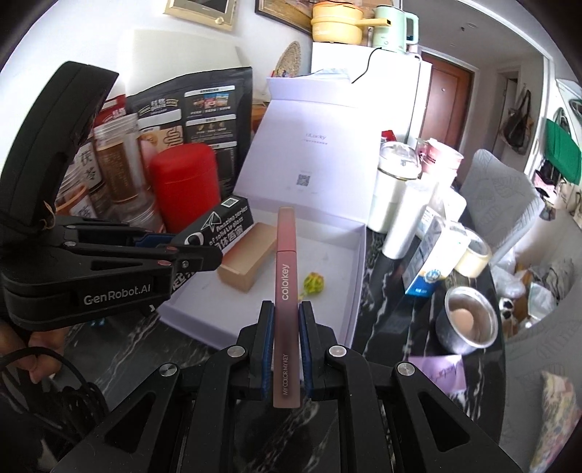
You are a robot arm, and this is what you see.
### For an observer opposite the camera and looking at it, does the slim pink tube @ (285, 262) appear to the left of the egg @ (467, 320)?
no

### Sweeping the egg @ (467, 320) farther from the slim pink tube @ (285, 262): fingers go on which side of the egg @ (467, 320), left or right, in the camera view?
left

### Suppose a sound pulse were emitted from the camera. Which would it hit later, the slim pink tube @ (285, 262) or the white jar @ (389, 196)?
the white jar

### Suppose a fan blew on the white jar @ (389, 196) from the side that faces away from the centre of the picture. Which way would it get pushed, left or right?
left

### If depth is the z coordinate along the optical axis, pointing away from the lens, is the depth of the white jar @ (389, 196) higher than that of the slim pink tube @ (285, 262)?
yes

